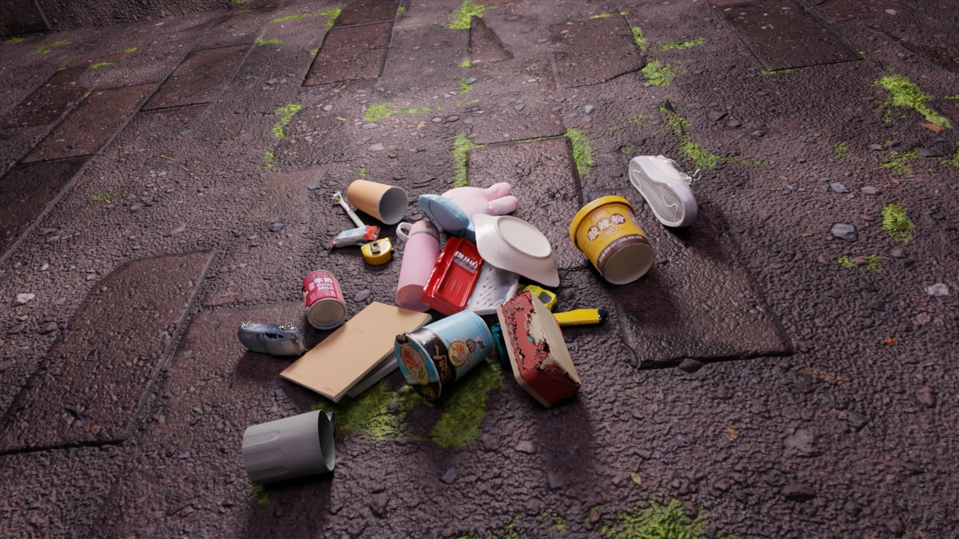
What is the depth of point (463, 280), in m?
1.131
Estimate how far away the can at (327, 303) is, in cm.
118.3
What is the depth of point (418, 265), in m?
1.190
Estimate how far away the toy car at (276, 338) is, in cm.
112.7
